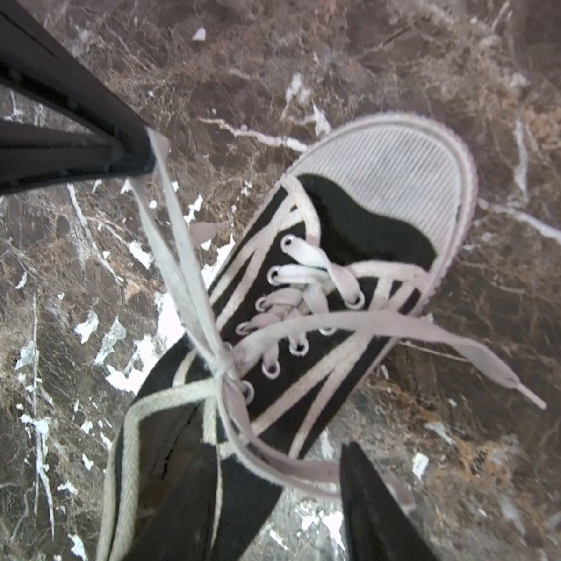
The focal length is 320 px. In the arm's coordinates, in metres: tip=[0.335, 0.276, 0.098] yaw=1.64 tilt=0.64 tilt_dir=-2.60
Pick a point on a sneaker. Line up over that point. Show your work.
Sneaker: pixel (330, 275)
Going straight down, the gripper lands at: (301, 424)
Offset right in the image ~ 0.012 m
Offset up in the image ~ 0.055 m
Image right, in the arm's axes = (cos(yaw), sin(yaw)) = (cos(1.64), sin(1.64)) = (-0.069, 0.998)
Image up, in the arm's axes = (-sin(yaw), cos(yaw)) = (-0.998, -0.069)
Move = offset right * image right + offset up * image up = 0.012 * (-0.069, 0.998) + 0.055 * (-0.998, -0.069) = (-0.056, 0.008) m
New position = tip + move = (0.335, 0.276) + (-0.056, 0.008) = (0.279, 0.284) m
Length of the move = sqrt((-0.056)**2 + 0.008**2) = 0.057 m
Lined up before the move (within 0.02 m)? 0.057 >= 0.02, so no
